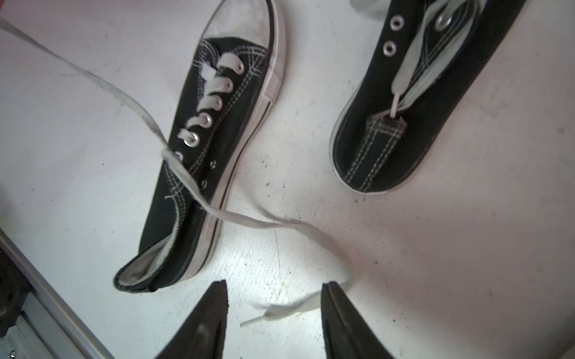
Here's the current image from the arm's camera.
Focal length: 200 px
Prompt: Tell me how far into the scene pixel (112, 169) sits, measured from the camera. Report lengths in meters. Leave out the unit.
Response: 0.236

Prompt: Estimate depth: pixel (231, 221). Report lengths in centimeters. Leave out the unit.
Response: 18.8

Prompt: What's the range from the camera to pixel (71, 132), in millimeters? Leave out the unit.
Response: 264

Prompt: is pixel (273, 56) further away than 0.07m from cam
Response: yes

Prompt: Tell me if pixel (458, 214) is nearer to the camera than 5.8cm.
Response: no

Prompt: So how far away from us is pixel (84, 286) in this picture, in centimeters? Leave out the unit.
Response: 22.9

